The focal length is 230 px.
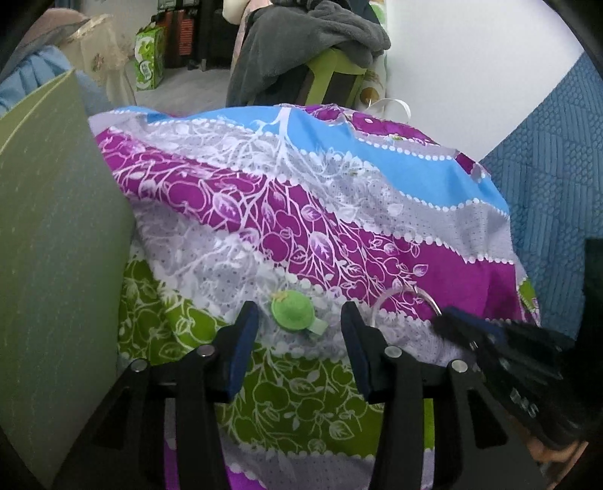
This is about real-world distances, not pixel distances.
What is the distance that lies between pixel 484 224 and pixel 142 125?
1.035 ft

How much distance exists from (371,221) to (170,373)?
0.513 feet

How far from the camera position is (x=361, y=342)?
8.4 centimetres

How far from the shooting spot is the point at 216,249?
0.12 m

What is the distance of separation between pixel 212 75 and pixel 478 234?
140.5 cm

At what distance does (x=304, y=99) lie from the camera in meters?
0.51

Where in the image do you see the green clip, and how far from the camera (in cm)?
(294, 312), 12.3 cm

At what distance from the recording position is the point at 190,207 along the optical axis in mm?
114

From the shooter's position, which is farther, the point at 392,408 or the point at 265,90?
the point at 265,90

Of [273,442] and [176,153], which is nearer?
[273,442]

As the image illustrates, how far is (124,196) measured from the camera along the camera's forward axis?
3.98 inches

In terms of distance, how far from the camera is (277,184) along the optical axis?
0.505ft

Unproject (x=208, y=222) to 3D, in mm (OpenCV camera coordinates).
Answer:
(-49, -14, 118)

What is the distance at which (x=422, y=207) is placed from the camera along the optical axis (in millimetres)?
178

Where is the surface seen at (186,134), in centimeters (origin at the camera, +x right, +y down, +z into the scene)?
(-9.2, -9.4, 15.8)

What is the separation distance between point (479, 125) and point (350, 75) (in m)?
0.37

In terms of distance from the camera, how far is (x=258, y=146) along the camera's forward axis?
6.56 inches
